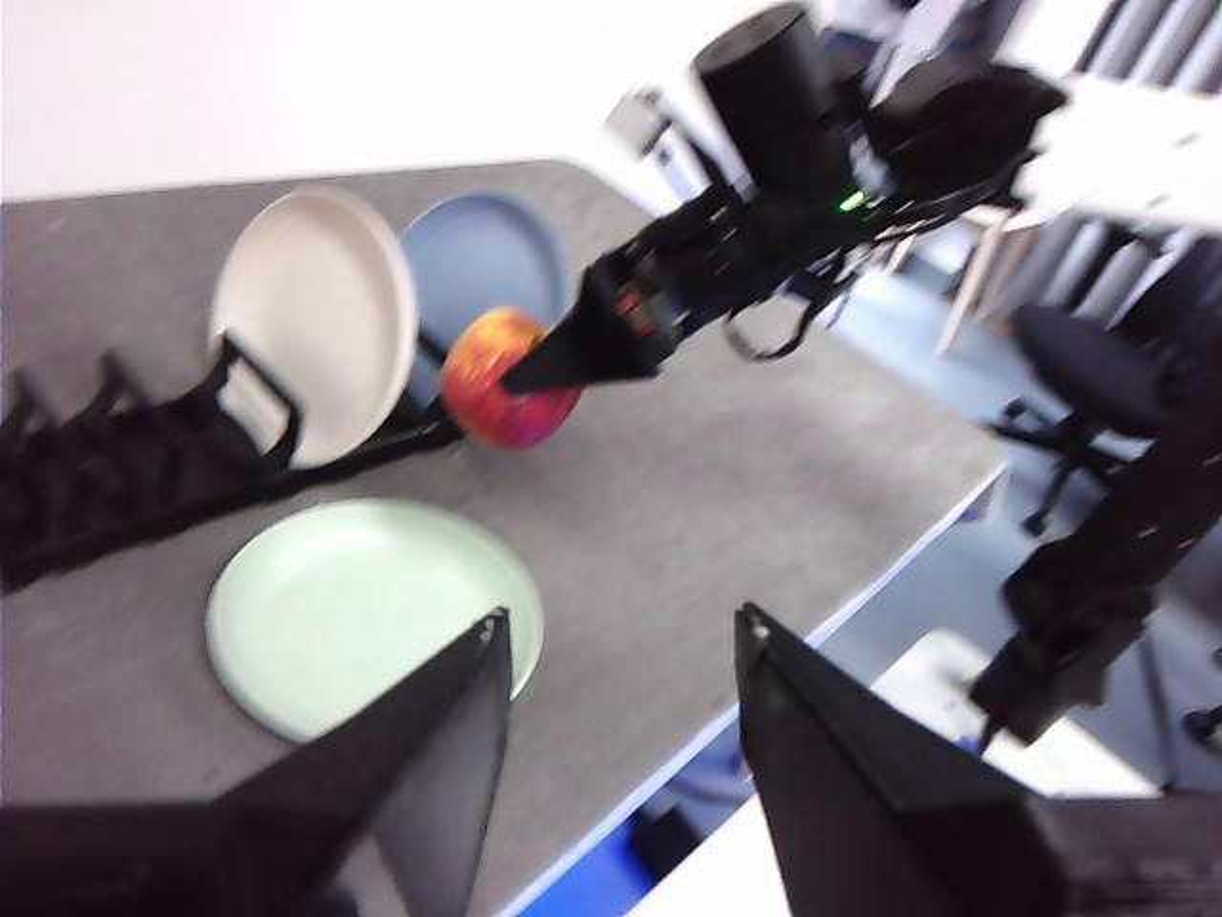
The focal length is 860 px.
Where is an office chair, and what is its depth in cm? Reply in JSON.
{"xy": [1108, 373], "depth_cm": 223.2}
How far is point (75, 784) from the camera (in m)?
0.45
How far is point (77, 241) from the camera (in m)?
0.80
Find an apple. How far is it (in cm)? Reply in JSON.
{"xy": [493, 375], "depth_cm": 52.8}
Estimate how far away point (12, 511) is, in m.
0.53
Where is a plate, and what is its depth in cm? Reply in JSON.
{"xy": [373, 612], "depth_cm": 57.9}
